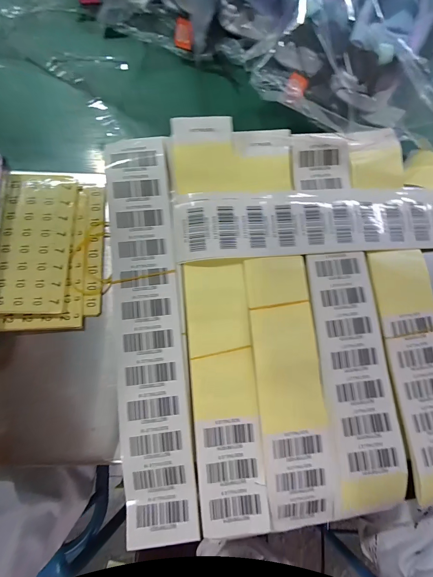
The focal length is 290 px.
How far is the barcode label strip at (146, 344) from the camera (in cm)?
23.1
